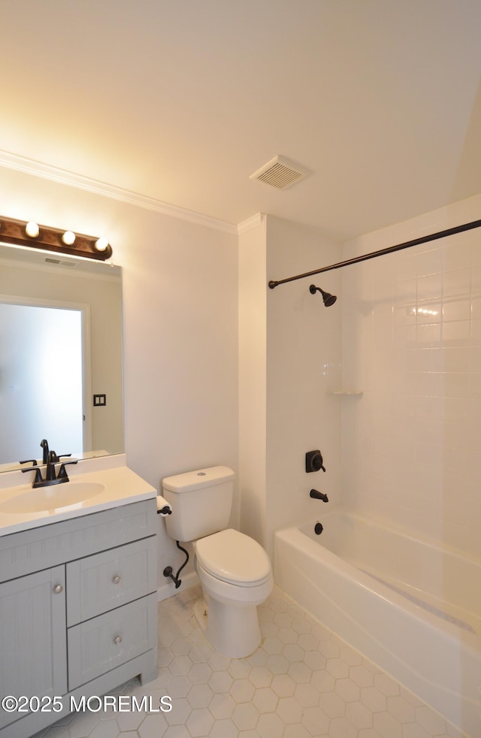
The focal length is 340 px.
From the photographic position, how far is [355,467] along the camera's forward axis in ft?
8.33

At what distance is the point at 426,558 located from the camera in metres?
2.05

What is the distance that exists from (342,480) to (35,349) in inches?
88.2

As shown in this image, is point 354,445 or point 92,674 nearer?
point 92,674

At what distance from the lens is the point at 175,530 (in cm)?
194

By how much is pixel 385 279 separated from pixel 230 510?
1.84 meters

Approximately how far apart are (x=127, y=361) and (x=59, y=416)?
1.45ft

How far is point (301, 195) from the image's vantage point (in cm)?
189

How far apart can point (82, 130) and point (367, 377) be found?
7.05 ft

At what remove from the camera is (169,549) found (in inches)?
81.5

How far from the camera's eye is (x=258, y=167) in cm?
163

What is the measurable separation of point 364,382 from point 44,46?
2332mm

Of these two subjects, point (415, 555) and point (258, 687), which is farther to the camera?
point (415, 555)

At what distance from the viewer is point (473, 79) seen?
1.12 m

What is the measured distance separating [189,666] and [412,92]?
2.52 m

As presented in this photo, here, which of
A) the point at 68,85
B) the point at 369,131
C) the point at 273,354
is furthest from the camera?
the point at 273,354

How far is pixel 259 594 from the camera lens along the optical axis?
5.17 feet

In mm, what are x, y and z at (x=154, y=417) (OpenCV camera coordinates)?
(-506, 285, 2012)

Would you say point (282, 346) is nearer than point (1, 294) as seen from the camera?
No

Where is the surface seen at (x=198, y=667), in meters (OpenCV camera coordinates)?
(-0.20, 1.39, 1.59)

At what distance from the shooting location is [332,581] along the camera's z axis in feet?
5.92

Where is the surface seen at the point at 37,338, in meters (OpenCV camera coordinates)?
(-0.99, -0.15, 1.67)

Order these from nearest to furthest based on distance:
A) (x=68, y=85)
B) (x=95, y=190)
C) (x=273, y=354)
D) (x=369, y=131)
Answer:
(x=68, y=85) < (x=369, y=131) < (x=95, y=190) < (x=273, y=354)
